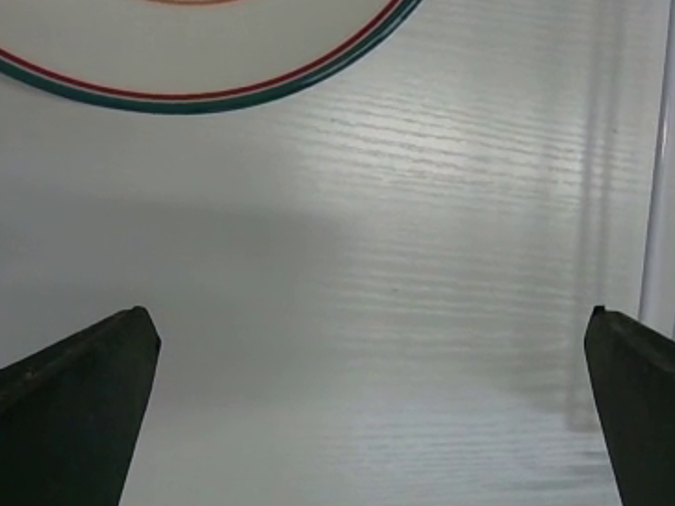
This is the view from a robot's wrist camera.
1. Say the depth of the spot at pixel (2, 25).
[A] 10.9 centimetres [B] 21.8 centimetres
[B]
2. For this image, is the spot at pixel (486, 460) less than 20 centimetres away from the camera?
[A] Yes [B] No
[B]
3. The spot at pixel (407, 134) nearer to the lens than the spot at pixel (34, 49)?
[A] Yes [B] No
[B]
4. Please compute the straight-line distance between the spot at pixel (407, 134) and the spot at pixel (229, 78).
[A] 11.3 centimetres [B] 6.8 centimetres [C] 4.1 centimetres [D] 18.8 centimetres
[B]
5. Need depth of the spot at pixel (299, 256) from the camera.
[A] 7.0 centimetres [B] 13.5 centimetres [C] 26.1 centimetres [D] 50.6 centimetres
[C]
